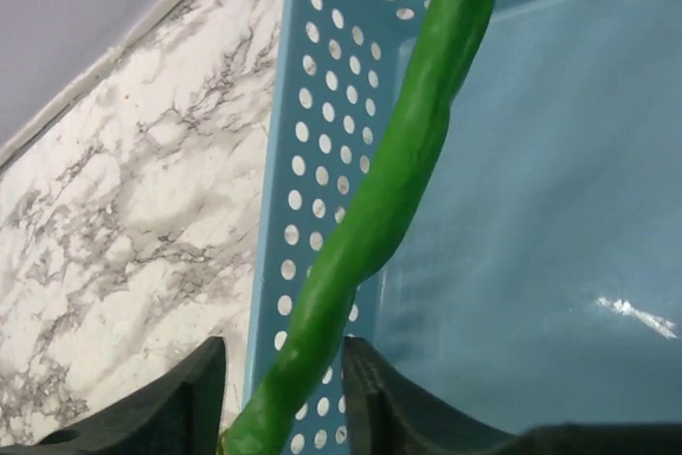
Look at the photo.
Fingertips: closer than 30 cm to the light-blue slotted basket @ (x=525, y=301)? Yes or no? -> Yes.
